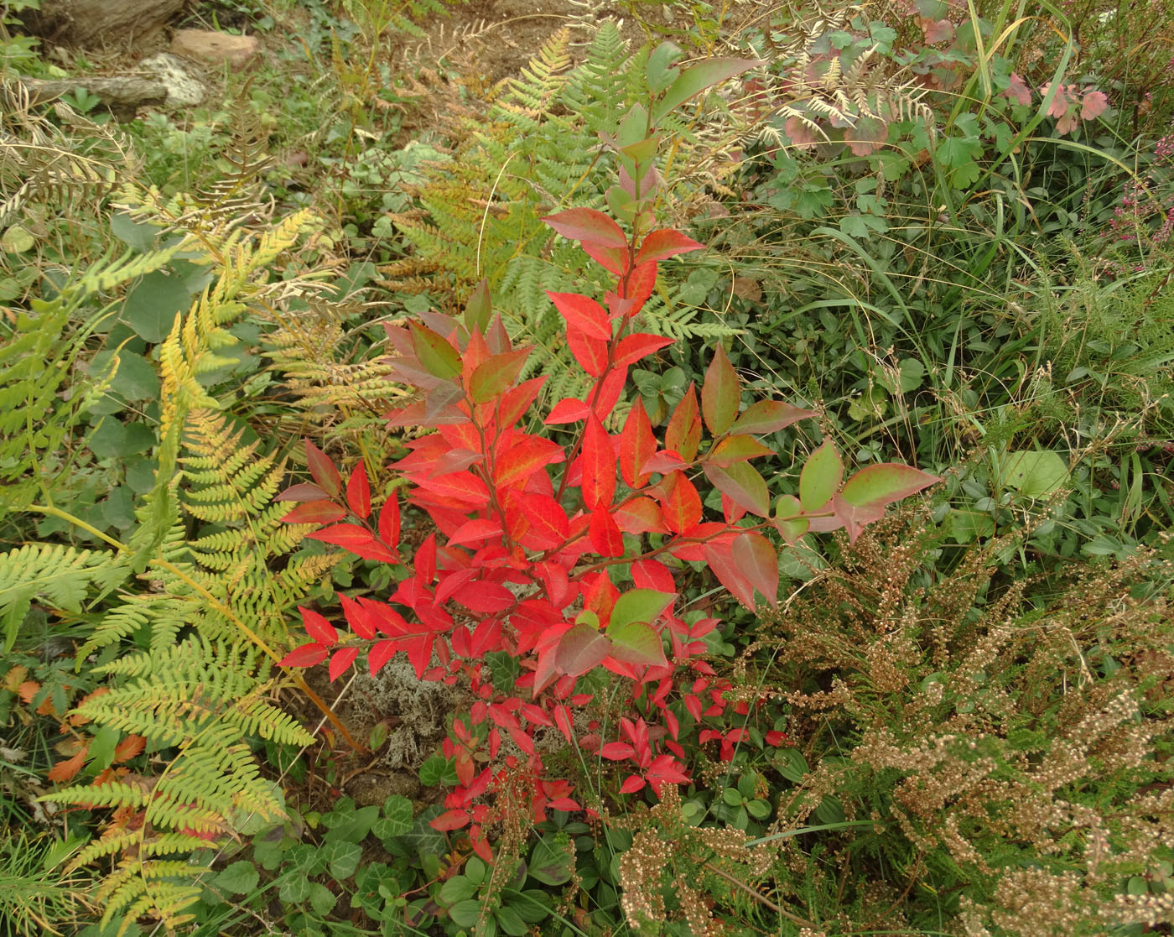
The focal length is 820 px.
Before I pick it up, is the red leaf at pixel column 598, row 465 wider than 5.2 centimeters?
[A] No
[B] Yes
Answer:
A
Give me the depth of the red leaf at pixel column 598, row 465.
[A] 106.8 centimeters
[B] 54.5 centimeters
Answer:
B
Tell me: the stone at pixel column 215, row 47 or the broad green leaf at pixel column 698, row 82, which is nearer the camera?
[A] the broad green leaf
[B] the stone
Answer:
A
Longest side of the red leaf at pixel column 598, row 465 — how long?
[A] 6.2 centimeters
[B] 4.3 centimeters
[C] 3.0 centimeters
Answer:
A
